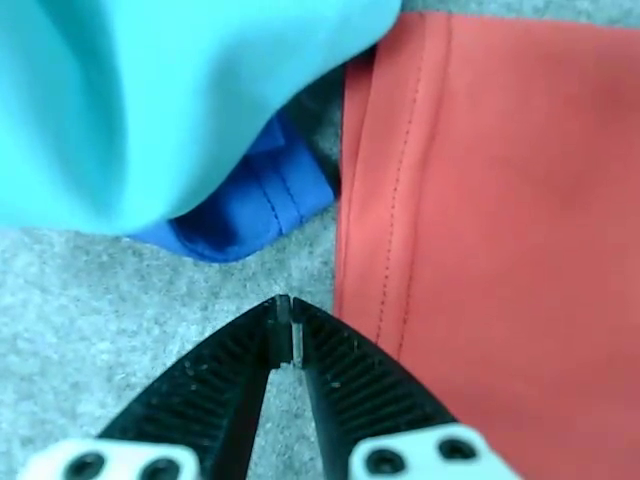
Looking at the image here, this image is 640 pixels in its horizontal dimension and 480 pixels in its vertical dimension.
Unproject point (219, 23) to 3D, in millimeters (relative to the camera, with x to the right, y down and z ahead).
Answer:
(-14, -33, 70)

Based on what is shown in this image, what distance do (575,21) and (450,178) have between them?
2.09 inches

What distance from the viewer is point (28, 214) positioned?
3.24 inches

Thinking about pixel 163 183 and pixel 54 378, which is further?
pixel 54 378

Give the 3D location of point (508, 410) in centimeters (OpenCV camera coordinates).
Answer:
(5.6, 4.9, 12.8)

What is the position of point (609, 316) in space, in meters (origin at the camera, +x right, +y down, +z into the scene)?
(0.083, 0.023, 0.126)

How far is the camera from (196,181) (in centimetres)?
8.8

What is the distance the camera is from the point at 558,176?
125 millimetres

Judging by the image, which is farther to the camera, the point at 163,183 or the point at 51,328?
the point at 51,328

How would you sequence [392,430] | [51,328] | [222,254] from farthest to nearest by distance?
1. [51,328]
2. [222,254]
3. [392,430]

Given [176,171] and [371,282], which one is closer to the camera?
[176,171]

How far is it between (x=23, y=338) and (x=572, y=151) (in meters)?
0.165

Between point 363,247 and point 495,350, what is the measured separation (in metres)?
0.047

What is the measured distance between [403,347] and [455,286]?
2.2 cm

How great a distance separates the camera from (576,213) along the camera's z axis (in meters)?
0.125

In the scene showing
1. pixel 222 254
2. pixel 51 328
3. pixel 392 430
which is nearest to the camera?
pixel 392 430

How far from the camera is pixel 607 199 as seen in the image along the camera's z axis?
0.124 meters

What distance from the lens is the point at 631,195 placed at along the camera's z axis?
124mm

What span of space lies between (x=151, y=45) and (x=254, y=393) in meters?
0.073

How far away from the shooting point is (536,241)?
0.126m

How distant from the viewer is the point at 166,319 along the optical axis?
0.434ft

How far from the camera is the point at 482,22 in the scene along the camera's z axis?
123 mm

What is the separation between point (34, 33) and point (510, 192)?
114mm
